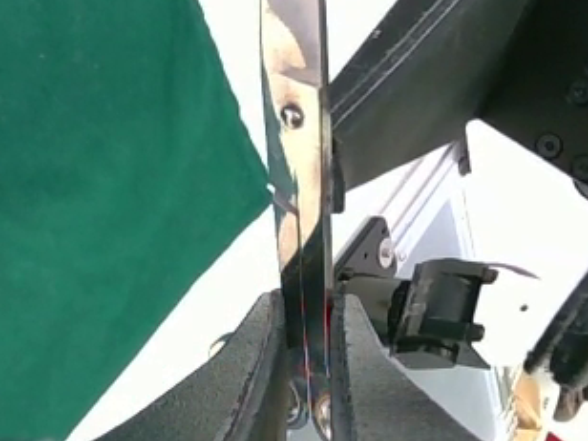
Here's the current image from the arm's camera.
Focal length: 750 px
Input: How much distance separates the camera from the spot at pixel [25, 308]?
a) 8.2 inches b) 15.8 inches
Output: b
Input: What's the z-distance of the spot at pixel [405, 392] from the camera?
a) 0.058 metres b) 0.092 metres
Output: b
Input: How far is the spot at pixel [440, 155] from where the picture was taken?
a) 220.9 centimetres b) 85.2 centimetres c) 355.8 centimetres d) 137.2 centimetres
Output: b
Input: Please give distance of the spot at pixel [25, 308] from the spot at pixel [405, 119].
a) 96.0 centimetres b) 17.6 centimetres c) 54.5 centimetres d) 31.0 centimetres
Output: d
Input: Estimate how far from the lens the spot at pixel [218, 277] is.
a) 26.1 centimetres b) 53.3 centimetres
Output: b
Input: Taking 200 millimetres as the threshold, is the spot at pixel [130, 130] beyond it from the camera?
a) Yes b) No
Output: a
